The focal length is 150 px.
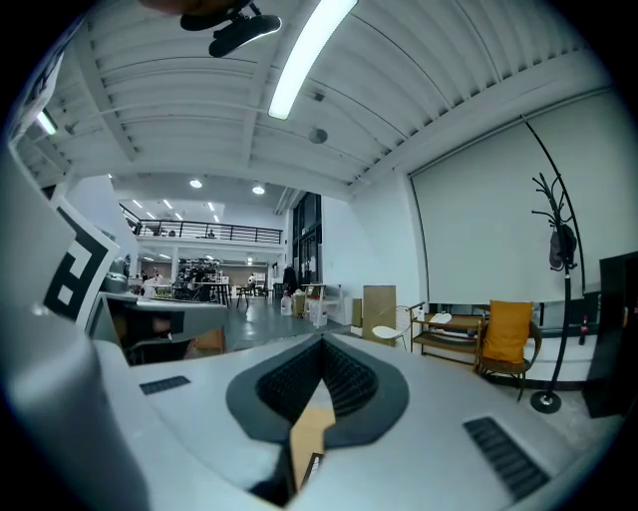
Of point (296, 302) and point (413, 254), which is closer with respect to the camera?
point (413, 254)

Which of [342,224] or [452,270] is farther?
[342,224]

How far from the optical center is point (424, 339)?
1.286 meters

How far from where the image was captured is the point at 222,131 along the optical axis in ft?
4.503

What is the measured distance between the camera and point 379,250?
88.74 inches

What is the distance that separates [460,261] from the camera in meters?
1.369

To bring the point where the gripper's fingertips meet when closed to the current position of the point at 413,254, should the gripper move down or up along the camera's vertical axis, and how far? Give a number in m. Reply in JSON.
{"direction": "up", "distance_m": 0.101}

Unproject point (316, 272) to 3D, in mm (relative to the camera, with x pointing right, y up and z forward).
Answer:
(-175, -496, 4854)

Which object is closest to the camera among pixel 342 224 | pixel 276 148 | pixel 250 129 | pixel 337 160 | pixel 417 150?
pixel 250 129

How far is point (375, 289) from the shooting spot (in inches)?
88.02

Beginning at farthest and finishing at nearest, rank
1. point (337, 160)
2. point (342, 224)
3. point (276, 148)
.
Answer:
1. point (342, 224)
2. point (337, 160)
3. point (276, 148)

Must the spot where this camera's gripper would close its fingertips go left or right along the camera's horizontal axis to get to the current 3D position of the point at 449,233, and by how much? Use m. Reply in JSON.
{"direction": "right", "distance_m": 1.561}

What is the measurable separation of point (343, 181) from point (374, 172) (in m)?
0.699

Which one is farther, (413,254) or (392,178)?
(392,178)

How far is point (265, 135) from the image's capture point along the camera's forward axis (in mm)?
1588

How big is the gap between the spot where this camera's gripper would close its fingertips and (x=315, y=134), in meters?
1.782

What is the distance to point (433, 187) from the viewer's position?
1.664m

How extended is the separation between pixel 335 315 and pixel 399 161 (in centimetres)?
287.8

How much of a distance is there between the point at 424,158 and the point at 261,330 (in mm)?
3617

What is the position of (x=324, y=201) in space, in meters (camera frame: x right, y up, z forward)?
(0.072, 1.577, 4.015)

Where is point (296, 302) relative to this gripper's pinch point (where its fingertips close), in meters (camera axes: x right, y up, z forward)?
(-0.584, -1.001, 3.286)

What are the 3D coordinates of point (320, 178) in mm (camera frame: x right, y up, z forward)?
(-25, 1460, 2557)

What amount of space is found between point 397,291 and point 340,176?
220.5 centimetres

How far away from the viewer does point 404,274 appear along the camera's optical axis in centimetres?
183.0

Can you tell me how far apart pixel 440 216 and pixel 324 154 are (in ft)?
6.108

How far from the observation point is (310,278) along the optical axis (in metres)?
5.188

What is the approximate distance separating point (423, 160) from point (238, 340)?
3.624 m
